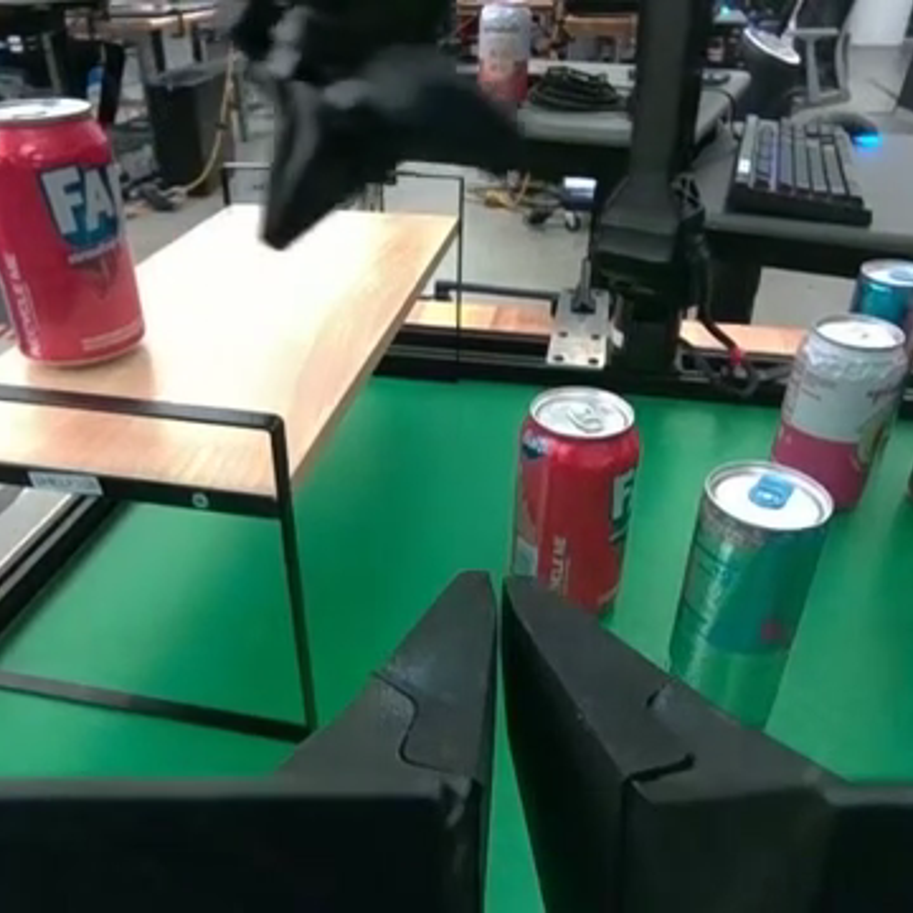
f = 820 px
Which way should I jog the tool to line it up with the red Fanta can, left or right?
Left.
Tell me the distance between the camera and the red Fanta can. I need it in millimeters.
Approx. 379 millimeters.
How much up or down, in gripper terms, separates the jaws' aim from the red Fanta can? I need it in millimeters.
Up by 28 millimeters.
